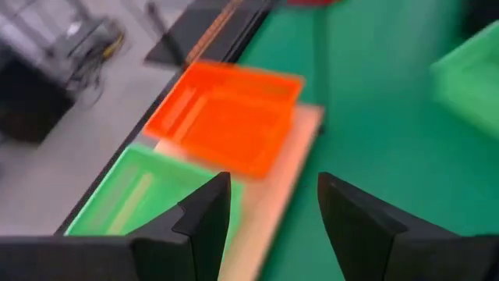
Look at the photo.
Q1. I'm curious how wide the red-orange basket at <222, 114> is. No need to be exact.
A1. 15cm

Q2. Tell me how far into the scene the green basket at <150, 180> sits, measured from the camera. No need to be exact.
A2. 30cm

